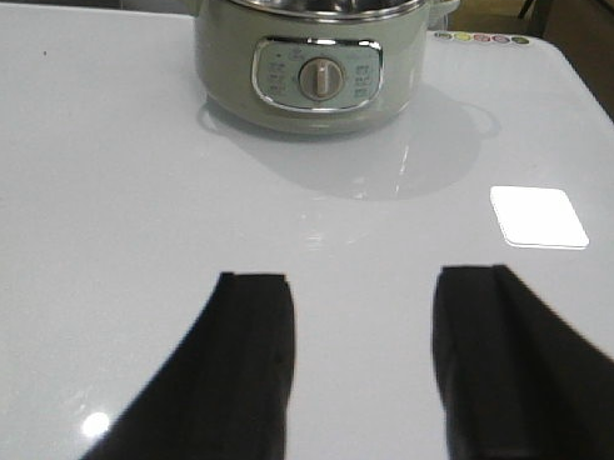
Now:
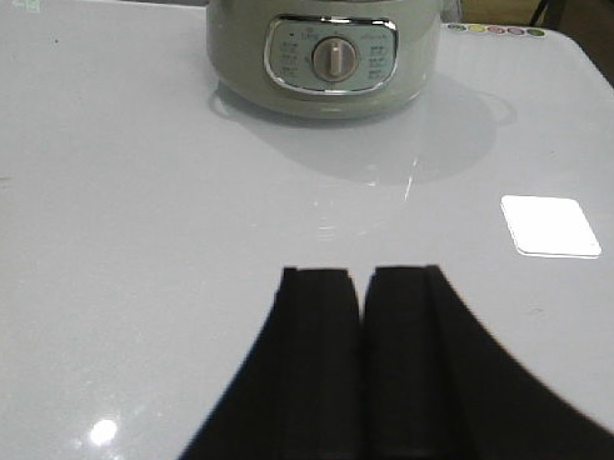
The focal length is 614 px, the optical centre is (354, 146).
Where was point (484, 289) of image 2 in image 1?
hidden
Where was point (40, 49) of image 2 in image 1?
[29, 62]
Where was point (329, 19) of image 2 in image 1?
[315, 40]
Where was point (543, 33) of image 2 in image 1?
[527, 41]
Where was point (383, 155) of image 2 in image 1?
[369, 170]
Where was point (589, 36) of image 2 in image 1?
[576, 35]
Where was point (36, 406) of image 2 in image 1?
[32, 432]
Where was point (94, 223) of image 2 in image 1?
[85, 244]
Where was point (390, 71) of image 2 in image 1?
[376, 89]
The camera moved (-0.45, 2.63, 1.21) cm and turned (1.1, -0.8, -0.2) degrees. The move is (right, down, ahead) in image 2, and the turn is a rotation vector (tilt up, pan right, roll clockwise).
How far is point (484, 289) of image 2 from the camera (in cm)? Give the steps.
In image 1: hidden, so can't triangulate
Estimated depth ≈ 45.2 cm
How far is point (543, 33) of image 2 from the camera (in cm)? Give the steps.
In image 1: (527, 41)
Lens distortion: small
With the camera's turn undone = (527, 41) rotated by (-1.1, 0.8, 0.2) degrees = (536, 53)
Shift in y = 53 - 33 = 20 px
Pixels from centre = 53 - 146 = -93 px
Depth = (focal length * move down - pixels from centre * move ahead) / shift = (614 * 2.63 - (-93) * 1.21) / 20 = (1614.82 - (-112.53)) / 20 = 1727.35 / 20 = 86.4 cm
